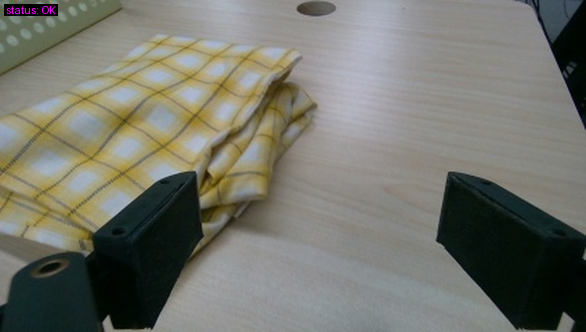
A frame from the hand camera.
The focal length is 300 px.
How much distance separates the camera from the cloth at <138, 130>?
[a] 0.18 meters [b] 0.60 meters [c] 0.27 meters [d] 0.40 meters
[a]
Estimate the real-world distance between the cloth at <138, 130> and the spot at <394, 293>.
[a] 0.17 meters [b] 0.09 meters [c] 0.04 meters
[a]
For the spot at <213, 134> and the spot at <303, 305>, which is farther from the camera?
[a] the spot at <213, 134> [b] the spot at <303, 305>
[a]
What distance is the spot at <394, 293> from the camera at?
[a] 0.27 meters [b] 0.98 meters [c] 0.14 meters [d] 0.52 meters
[c]
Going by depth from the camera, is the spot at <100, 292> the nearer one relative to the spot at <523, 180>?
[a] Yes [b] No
[a]
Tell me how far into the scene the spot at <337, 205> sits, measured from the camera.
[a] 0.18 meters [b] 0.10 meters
[a]
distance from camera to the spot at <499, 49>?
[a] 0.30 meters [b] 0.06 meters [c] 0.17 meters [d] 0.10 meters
[a]
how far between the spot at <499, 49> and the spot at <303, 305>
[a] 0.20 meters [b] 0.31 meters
[b]
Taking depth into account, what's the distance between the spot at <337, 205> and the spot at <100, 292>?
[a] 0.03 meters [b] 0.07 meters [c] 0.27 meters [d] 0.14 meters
[d]
